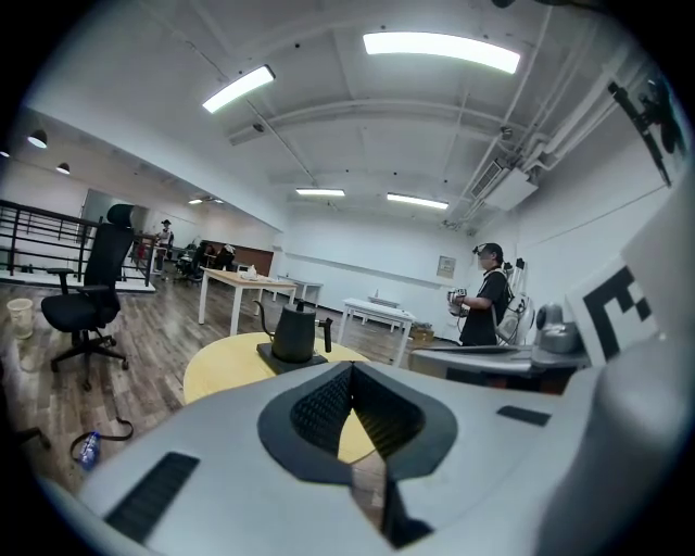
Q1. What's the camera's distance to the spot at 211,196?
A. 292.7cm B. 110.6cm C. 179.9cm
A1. A

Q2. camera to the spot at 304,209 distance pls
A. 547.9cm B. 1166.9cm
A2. A

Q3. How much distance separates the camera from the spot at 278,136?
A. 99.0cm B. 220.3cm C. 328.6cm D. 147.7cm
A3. B

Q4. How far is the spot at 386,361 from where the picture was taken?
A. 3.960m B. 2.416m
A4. B

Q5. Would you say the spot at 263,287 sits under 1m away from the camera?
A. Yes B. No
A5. B

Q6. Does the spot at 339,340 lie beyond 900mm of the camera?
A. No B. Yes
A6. B

